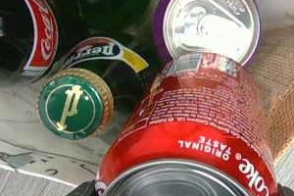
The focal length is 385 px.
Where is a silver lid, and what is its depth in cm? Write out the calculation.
Location: (214, 15)
Edge pixels: (166, 15), (259, 23)
Size in pixels = sqrt((259 - 166)^2 + (23 - 15)^2) = 93 px
Physical size ≈ 5.2 cm
Depth = focal length * physical size / size in pixels = 385 * 5.2 / 93 = 21.5 cm
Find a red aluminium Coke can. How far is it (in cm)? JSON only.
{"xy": [189, 177], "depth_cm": 11.2}
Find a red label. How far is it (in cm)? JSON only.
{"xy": [43, 29], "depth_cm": 18.5}
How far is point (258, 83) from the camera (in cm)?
23.1
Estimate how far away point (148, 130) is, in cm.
11.9
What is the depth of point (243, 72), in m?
0.184
